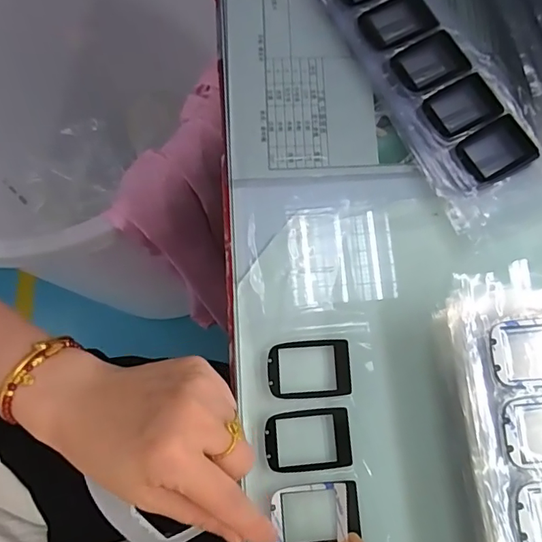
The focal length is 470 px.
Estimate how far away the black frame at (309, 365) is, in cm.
29.7
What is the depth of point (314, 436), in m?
0.28
